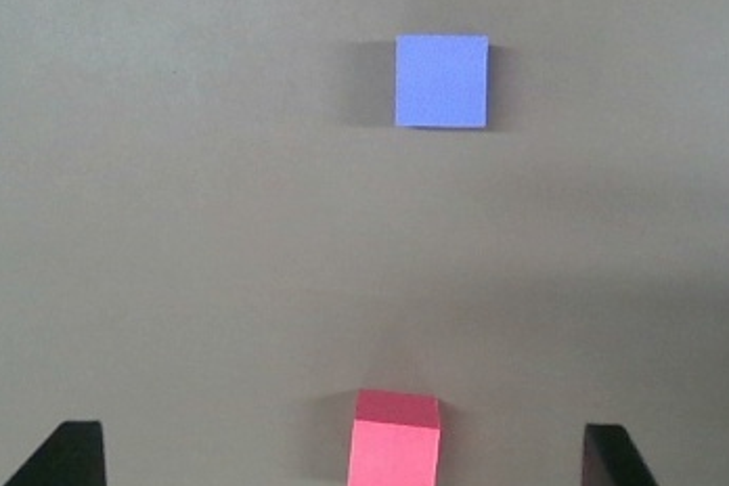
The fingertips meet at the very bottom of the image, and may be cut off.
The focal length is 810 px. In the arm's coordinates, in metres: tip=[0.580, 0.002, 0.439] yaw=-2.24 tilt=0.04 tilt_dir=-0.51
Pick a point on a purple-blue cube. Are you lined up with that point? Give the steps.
Purple-blue cube: at (440, 82)
Where the gripper would land: (385, 218)
Error right in the picture ≈ 0.040 m
Error up in the picture ≈ 0.096 m
Picture right, in the arm's axes = (cos(yaw), sin(yaw)) = (cos(-2.24), sin(-2.24)) = (-0.620, -0.784)
Picture up, in the arm's axes = (-sin(yaw), cos(yaw)) = (0.784, -0.620)
Move = error right · picture right + error up · picture up = 0.040 · (-0.620, -0.784) + 0.096 · (0.784, -0.620) = (0.050, -0.091) m
Target = tip + move = (0.580, 0.002) + (0.050, -0.091) = (0.630, -0.089) m
Length of the move = √(0.050² + (-0.091)²) = 0.104 m
Lined up (within 0.02 m)? 0.104 ≥ 0.02, so no
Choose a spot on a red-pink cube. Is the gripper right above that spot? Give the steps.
Red-pink cube: at (392, 449)
Where the gripper would land: (385, 218)
Error right in the picture ≈ 0.003 m
Error up in the picture ≈ -0.155 m
Picture right, in the arm's axes = (cos(yaw), sin(yaw)) = (cos(-2.24), sin(-2.24)) = (-0.620, -0.784)
Picture up, in the arm's axes = (-sin(yaw), cos(yaw)) = (0.784, -0.620)
Move = error right · picture right + error up · picture up = 0.003 · (-0.620, -0.784) + (-0.155) · (0.784, -0.620) = (-0.123, 0.094) m
Target = tip + move = (0.580, 0.002) + (-0.123, 0.094) = (0.457, 0.096) m
Length of the move = √((-0.123)² + 0.094²) = 0.155 m
Lined up (within 0.02 m)? 0.155 ≥ 0.02, so no
